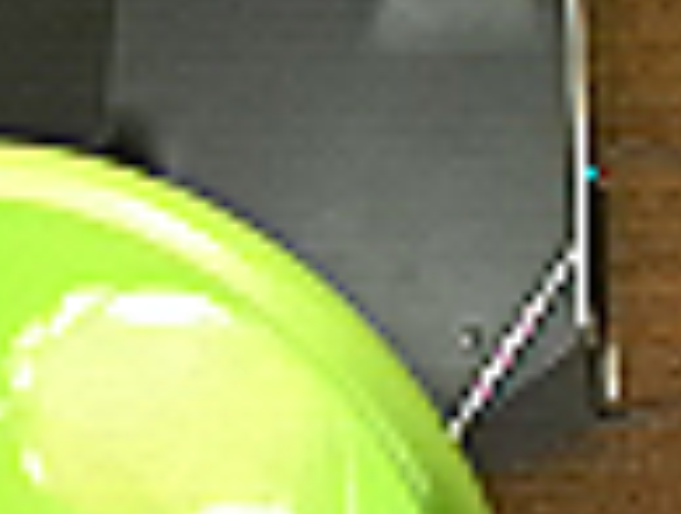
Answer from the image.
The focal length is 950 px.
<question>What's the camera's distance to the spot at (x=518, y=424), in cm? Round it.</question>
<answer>45 centimetres</answer>
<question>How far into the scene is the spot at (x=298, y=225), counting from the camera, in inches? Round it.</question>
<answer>17 inches</answer>
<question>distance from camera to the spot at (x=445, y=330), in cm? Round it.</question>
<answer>42 centimetres</answer>
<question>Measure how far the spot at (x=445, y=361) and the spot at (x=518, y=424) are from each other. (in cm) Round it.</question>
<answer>6 centimetres</answer>
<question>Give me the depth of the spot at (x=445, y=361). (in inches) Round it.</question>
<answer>17 inches</answer>
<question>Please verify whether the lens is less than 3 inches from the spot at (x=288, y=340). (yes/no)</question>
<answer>no</answer>
